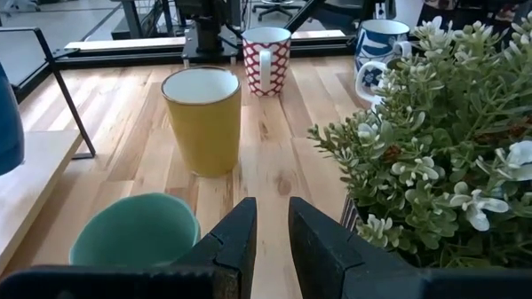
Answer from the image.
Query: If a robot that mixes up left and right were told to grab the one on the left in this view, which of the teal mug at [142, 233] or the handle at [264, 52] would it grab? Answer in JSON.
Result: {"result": "the handle"}
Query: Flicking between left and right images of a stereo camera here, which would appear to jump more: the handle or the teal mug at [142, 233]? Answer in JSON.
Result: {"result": "the teal mug"}
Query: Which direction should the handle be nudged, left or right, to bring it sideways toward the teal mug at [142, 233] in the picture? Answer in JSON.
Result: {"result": "left"}
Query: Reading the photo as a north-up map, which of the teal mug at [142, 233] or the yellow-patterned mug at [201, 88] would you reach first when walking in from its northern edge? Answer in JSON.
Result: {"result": "the yellow-patterned mug"}
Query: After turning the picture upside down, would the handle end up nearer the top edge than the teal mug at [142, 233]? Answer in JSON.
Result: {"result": "no"}
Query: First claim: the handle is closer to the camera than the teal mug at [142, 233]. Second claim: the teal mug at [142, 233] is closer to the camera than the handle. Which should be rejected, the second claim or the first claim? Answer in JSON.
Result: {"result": "the first claim"}
